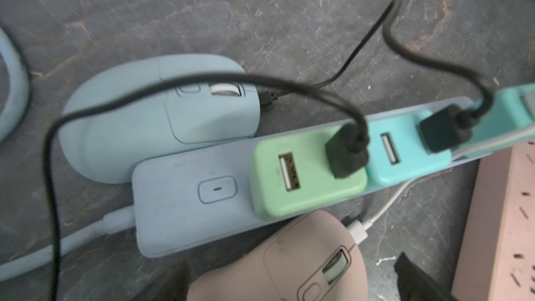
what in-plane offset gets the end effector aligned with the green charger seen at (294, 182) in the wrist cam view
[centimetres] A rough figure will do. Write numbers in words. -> right by zero centimetres, up by four centimetres
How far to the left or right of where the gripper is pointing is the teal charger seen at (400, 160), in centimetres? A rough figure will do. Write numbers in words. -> right by four centimetres
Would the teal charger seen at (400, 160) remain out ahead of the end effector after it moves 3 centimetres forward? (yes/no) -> no
